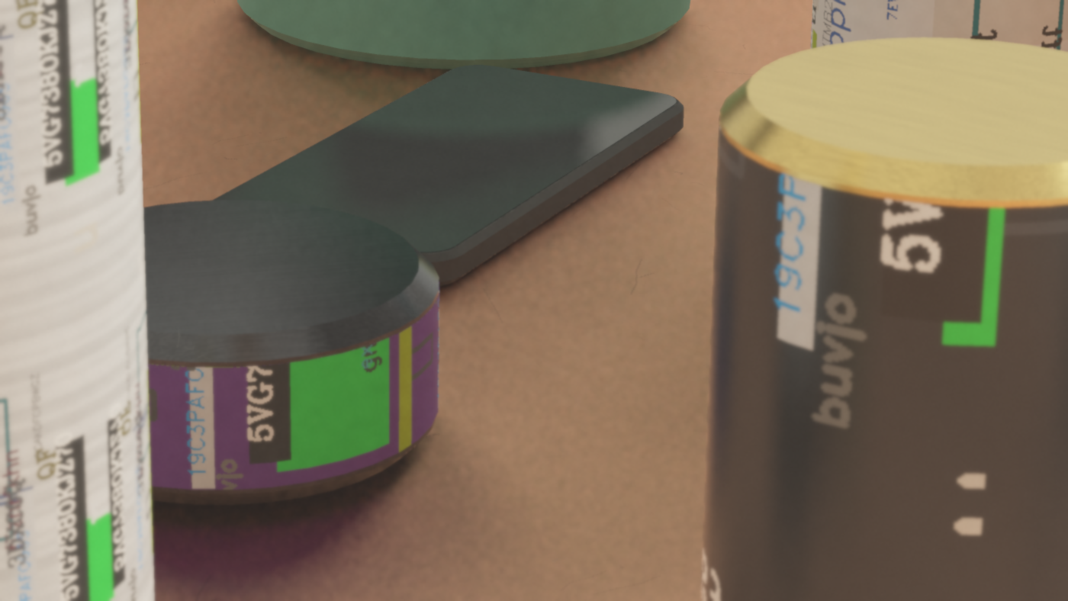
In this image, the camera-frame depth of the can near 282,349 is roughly 0.603 m.
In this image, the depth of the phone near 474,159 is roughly 0.786 m.
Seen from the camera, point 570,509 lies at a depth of 0.615 m.
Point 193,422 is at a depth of 0.604 m.
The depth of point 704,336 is 0.700 m.
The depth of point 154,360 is 0.600 m.
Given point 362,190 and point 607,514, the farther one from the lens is point 362,190.
